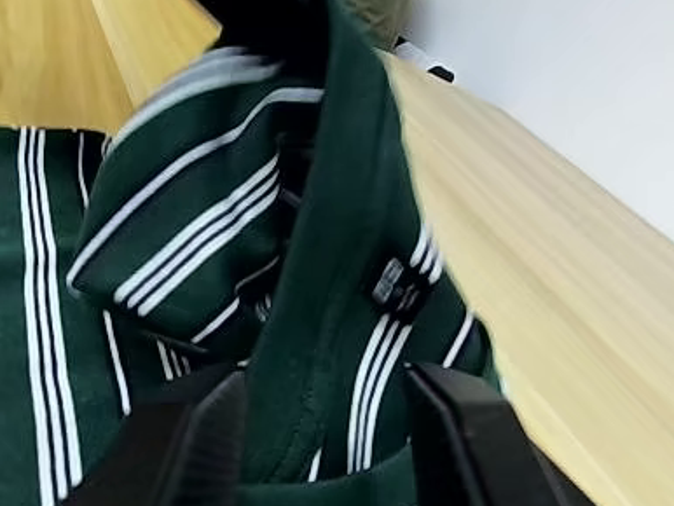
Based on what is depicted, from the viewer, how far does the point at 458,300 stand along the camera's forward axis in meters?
0.155

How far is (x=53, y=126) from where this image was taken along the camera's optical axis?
25.6cm

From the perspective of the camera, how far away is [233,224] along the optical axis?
5.69 inches

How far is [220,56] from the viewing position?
148 millimetres

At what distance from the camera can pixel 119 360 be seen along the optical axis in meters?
0.156

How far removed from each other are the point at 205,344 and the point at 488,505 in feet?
0.349

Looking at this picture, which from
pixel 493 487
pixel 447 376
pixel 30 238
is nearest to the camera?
pixel 493 487

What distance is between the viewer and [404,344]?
15.0 centimetres

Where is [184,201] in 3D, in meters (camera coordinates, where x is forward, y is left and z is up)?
(0.144, 0.041, 0.013)

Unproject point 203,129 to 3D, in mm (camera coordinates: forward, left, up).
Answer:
(144, 35, 32)

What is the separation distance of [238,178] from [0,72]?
207mm

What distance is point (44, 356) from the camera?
0.146m

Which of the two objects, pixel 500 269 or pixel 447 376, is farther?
pixel 500 269

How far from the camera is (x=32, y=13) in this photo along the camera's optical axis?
36.2 centimetres

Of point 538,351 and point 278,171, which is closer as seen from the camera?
point 278,171

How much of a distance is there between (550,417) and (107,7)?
438mm

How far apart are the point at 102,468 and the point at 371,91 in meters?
0.105
